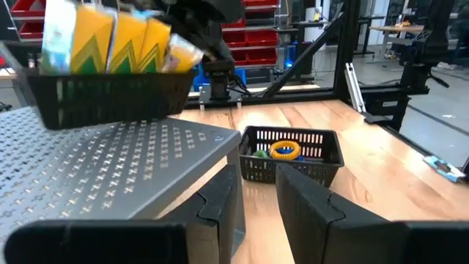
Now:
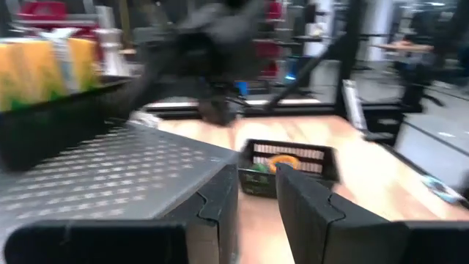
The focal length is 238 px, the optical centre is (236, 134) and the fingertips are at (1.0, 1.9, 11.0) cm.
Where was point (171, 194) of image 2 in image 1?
[175, 175]
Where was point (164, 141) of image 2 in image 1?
[168, 125]
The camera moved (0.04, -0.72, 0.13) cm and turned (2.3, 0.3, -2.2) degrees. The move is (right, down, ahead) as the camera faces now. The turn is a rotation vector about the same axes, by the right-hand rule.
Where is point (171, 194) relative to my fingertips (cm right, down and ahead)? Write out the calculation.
Same point in image 1: (175, 175)
Lens distortion: small
Corrected for the turn = (175, 175) rotated by (-2.3, -0.3, 2.2) degrees = (171, 183)
Parallax in y = 183 − 194 = -11 px
Pixels from centre = 183 − 134 = 49 px
Depth = (focal length × move down − pixels from centre × move ahead) ÷ parallax = (238 × (-0.72) − 49 × 0.13) ÷ (-11) = (-171.36 − 6.37) ÷ (-11) = -177.73 ÷ (-11) = 16.2 cm
Right of the camera = (x − centre x) × depth ÷ focal length = (171 − 236) × 16.2 ÷ 238 = -4.4 cm
Down from the camera = (y − centre y) × depth ÷ focal length = (194 − 134) × 16.2 ÷ 238 = 4.1 cm
From the fingertips = (right, down, depth) − fingertips = (-4.4, 4.1, 16.2) − (1.0, 1.9, 11.0) = (-5.4, 2.2, 5.2) cm
Between the fingers? no
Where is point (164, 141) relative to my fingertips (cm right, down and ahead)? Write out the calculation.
Same point in image 1: (168, 125)
Lens distortion: small
Corrected for the turn = (168, 125) rotated by (-2.3, -0.3, 2.2) degrees = (167, 132)
Parallax in y = 132 − 141 = -9 px, too small to triangulate
Estimated depth ≈ 25.3 cm
Right of the camera = (x − centre x) × depth ÷ focal length = (164 − 236) × 25.3 ÷ 238 = -7.7 cm
Down from the camera = (y − centre y) × depth ÷ focal length = (141 − 134) × 25.3 ÷ 238 = 0.7 cm
From the fingertips = (right, down, depth) − fingertips = (-7.7, 0.7, 25.3) − (1.0, 1.9, 11.0) = (-8.7, -1.2, 14.3) cm
Between the fingers? no
